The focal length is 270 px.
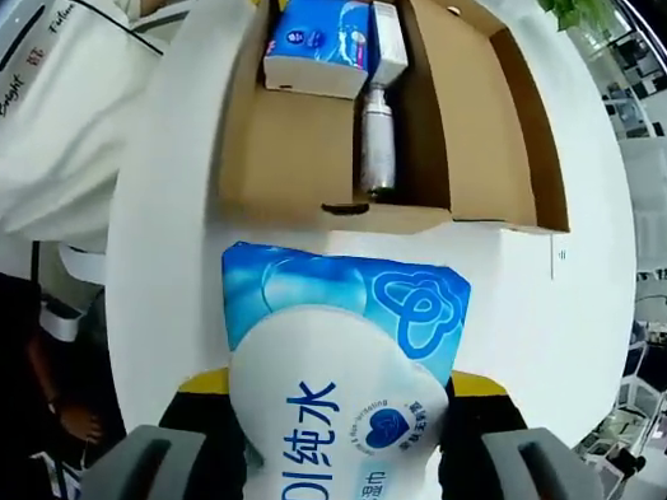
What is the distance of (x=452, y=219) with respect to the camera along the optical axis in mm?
172

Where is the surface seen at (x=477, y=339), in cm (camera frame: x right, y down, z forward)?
(17.0, 10.5, 27.1)

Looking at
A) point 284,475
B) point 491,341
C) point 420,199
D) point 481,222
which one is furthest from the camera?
point 491,341

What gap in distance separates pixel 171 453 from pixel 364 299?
7.2 cm

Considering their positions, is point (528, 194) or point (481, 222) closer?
point (481, 222)

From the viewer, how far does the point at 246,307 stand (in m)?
0.079

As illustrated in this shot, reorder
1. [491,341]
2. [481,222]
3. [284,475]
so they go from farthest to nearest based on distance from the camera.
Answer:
[491,341], [481,222], [284,475]

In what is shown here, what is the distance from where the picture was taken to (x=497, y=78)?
0.227 meters

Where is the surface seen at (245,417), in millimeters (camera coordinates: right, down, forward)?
(-26, 49, 65)

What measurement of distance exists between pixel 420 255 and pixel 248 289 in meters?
0.217

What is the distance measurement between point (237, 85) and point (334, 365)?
18.8cm

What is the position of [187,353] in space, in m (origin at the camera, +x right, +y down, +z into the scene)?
(-0.139, 0.098, 0.215)

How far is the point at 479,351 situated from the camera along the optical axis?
27.1cm

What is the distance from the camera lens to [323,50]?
195 mm

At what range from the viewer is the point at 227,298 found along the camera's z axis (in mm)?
81

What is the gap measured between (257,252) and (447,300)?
0.212 feet

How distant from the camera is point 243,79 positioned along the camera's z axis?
172 mm

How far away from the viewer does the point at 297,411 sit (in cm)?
6.4

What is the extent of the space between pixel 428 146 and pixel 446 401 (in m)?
0.185

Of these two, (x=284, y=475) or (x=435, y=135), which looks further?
(x=435, y=135)

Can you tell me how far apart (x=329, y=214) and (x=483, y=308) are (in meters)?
0.226

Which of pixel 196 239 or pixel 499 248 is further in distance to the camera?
pixel 499 248

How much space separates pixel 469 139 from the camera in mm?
185
